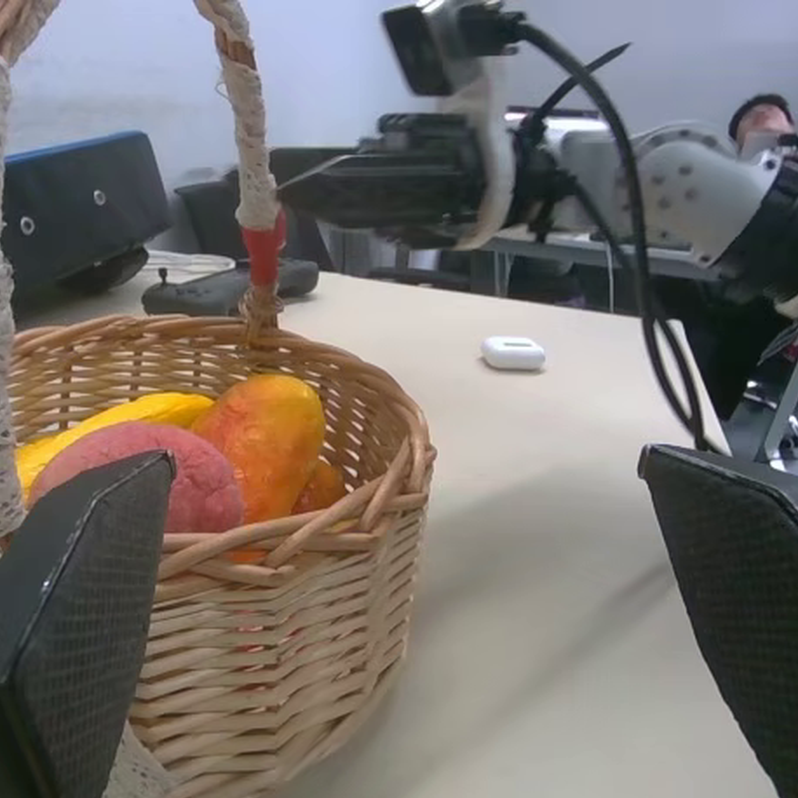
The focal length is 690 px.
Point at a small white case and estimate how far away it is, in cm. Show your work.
Position in the image: (507, 352)
Endpoints: (481, 353), (544, 353)
Size in the image = 544 - 481 = 63 px
Real size ~ 5.5 cm
Depth = focal length * real size / size in the image = 690 * 5.5 / 63 = 60.2 cm
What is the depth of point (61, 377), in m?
0.331
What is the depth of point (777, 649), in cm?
7.1
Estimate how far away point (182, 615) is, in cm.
17.7
